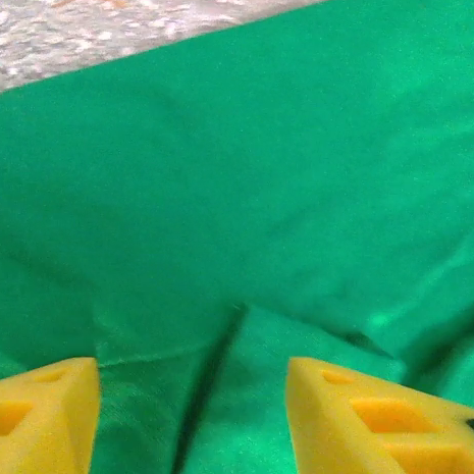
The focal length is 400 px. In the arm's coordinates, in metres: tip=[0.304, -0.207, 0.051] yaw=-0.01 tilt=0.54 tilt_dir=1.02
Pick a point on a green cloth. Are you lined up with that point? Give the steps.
Green cloth: pixel (198, 211)
Spot straight below the gripper: (165, 348)
Offset right in the picture ≈ 0.011 m
Offset up in the picture ≈ 0.041 m
Picture right, in the arm's axes = (cos(yaw), sin(yaw)) = (cos(-0.01), sin(-0.01)) = (1.000, -0.010)
Picture up, in the arm's axes = (-sin(yaw), cos(yaw)) = (0.010, 1.000)
Move = offset right · picture right + offset up · picture up = 0.011 · (1.000, -0.010) + 0.041 · (0.010, 1.000) = (0.011, 0.041) m
New position = tip + move = (0.304, -0.207) + (0.011, 0.041) = (0.315, -0.166) m
Length of the move = √(0.011² + 0.041²) = 0.042 m
Lined up (within 0.02 m)? 0.042 ≥ 0.02, so no
